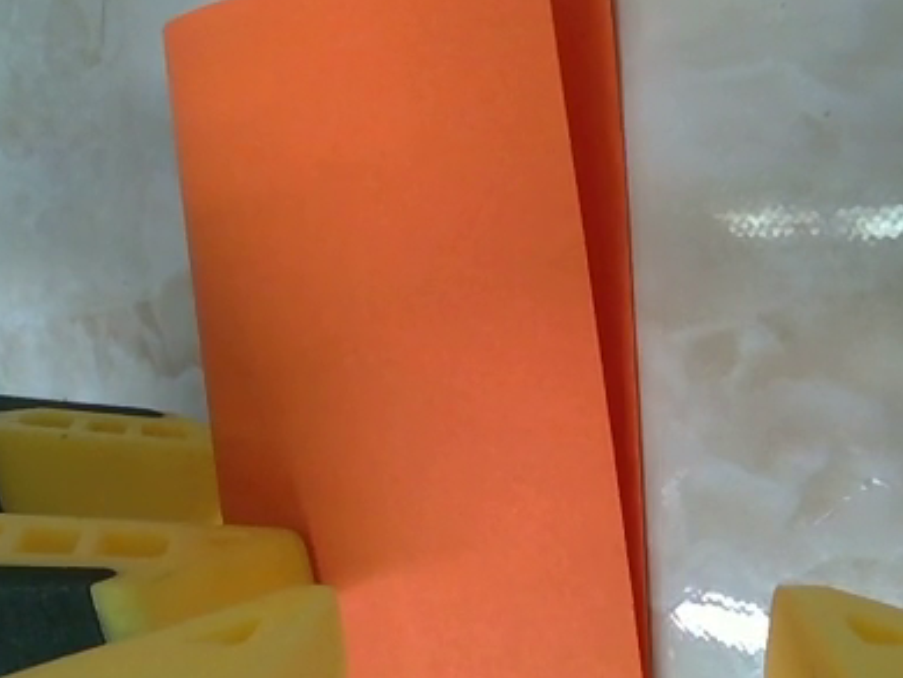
Tool tip up/down in camera frame to the orange sheet @ (393, 286): Up
